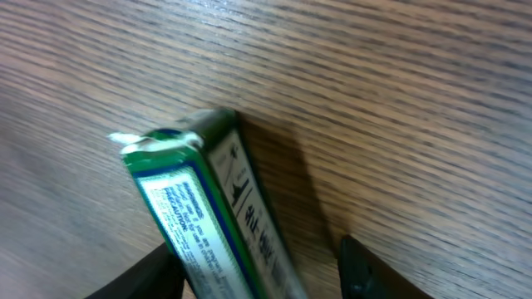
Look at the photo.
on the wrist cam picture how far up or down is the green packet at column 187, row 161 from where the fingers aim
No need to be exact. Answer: 42 millimeters up
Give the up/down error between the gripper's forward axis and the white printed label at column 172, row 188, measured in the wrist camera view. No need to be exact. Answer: 35 millimeters up
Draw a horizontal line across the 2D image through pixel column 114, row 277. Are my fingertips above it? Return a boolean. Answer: true
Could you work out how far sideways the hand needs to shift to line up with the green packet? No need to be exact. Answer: 17 millimeters left
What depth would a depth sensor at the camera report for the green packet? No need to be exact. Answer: 62 millimeters
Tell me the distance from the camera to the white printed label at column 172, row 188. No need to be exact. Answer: 65 millimeters
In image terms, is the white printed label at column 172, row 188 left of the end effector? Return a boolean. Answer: true
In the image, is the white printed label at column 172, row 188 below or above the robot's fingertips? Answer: above
